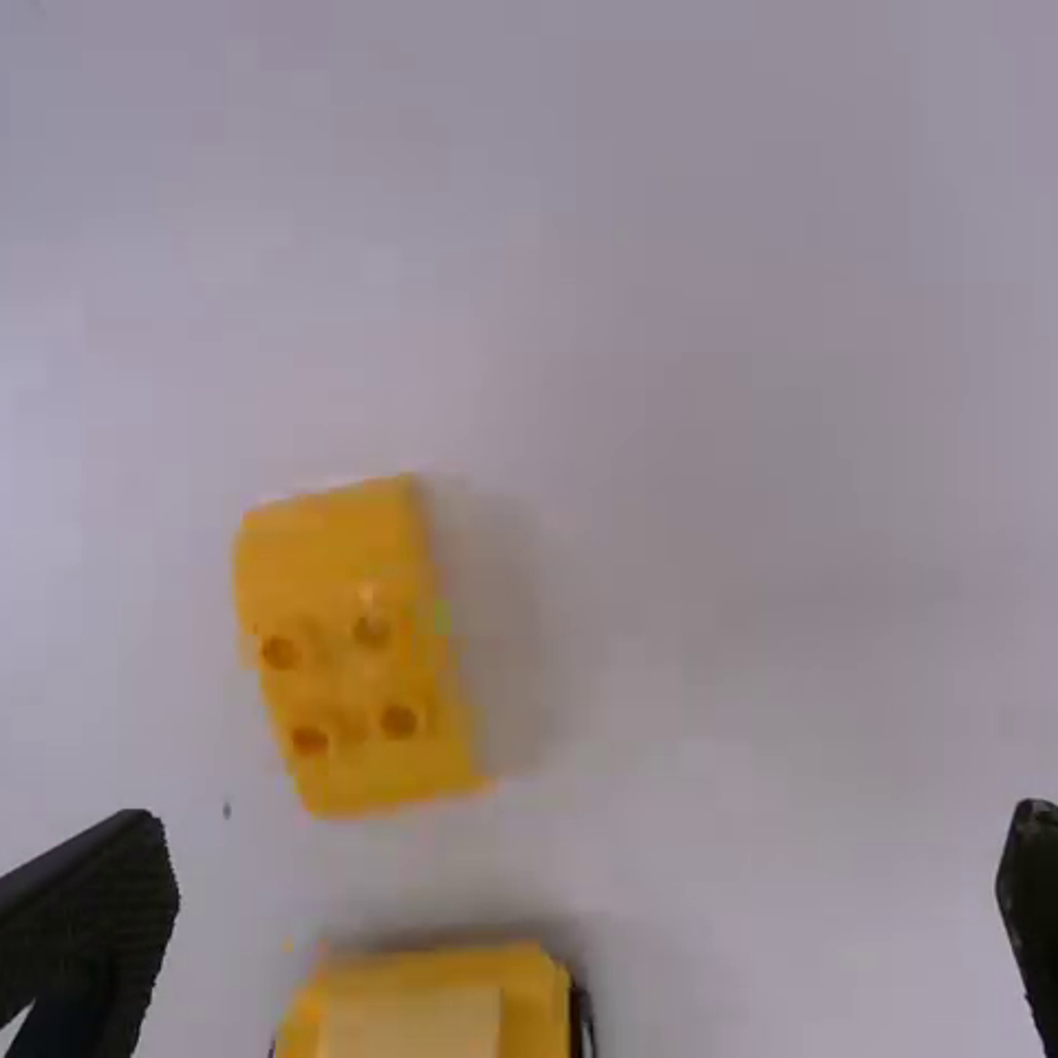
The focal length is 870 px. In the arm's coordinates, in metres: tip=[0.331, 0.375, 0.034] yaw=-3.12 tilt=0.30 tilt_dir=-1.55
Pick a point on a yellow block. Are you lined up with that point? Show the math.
Yellow block: at (342, 616)
Going straight down, the gripper lands at: (585, 670)
Gap right in the picture ≈ -0.039 m
Gap up in the picture ≈ 0.017 m
Picture right, in the arm's axes = (cos(yaw), sin(yaw)) = (cos(-3.12), sin(-3.12)) = (-1.000, -0.022)
Picture up, in the arm's axes = (-sin(yaw), cos(yaw)) = (0.022, -1.000)
Move = gap right * picture right + gap up * picture up = -0.039 * (-1.000, -0.022) + 0.017 * (0.022, -1.000) = (0.039, -0.016) m
Target = tip + move = (0.331, 0.375) + (0.039, -0.016) = (0.370, 0.359) m
Distance to move = sqrt(0.039^2 + (-0.016)^2) = 0.042 m
Lined up (within 0.02 m)? 0.042 >= 0.02, so no
